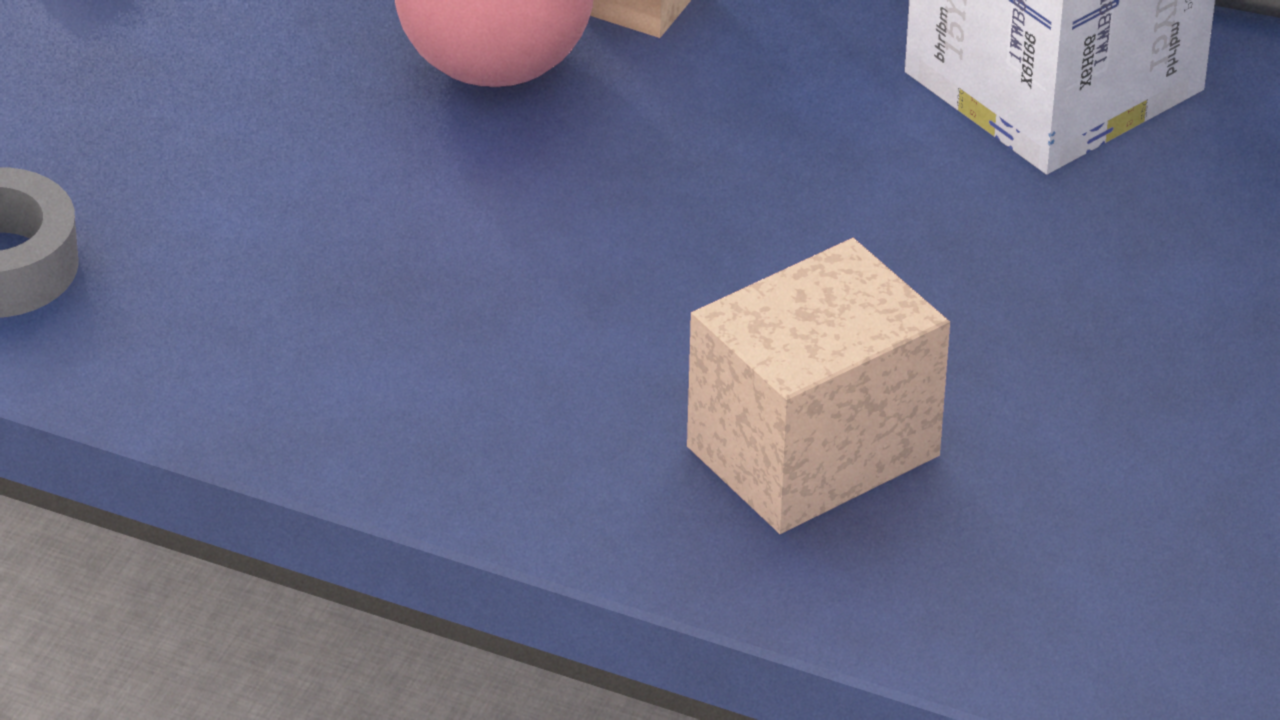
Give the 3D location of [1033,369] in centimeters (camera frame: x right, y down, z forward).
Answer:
(12.3, 0.3, 148.4)

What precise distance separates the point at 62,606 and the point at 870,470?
1.194 metres

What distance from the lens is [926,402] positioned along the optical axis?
1.433m

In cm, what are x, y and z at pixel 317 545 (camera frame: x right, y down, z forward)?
(-9.8, 5.6, 144.0)

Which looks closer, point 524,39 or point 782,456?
point 782,456

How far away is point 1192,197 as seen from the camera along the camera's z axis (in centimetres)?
154.9

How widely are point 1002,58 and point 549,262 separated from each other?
0.164 meters

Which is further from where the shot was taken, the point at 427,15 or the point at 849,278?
the point at 427,15

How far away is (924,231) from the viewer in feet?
5.032

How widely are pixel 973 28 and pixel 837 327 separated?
0.179m

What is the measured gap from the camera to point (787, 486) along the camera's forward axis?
1414mm

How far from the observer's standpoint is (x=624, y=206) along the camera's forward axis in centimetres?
154.1

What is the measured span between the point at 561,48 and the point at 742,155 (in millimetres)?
69

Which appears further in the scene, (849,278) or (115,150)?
(115,150)

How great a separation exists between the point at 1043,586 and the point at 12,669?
1208 mm

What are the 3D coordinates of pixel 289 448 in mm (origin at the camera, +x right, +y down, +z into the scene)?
(-107, 27, 1452)

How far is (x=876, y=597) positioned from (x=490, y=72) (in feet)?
0.833

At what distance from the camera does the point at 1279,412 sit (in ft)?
4.826

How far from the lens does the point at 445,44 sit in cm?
155.2

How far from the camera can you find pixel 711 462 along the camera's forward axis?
4.740 ft

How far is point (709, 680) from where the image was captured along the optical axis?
140.5 cm
